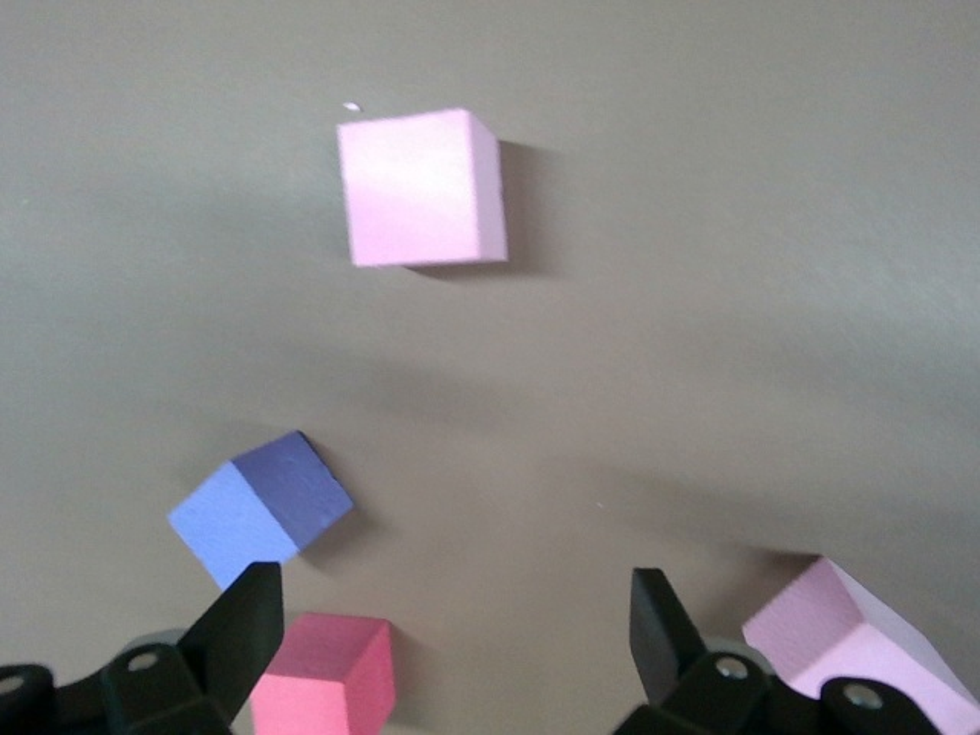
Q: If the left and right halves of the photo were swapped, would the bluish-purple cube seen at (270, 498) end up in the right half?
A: Yes.
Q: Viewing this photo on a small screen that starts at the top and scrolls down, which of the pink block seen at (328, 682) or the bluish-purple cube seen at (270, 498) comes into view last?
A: The pink block.
